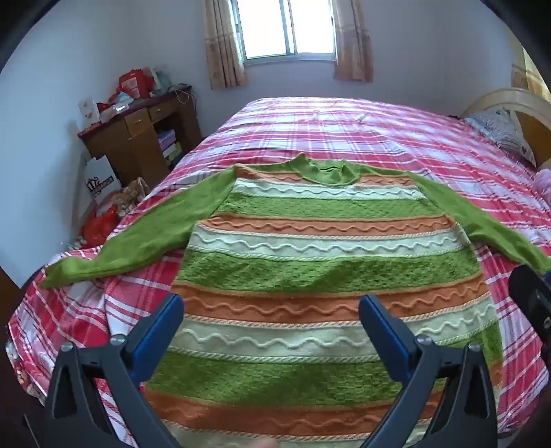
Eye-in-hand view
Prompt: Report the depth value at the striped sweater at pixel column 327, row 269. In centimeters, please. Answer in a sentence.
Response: The depth is 21.7 cm.

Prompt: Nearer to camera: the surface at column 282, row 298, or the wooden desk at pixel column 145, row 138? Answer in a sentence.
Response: It looks like the surface at column 282, row 298 is nearer.

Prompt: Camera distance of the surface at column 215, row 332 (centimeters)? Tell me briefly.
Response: Depth: 18.9 cm.

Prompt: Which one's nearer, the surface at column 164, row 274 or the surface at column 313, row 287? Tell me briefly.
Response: Going with the surface at column 313, row 287.

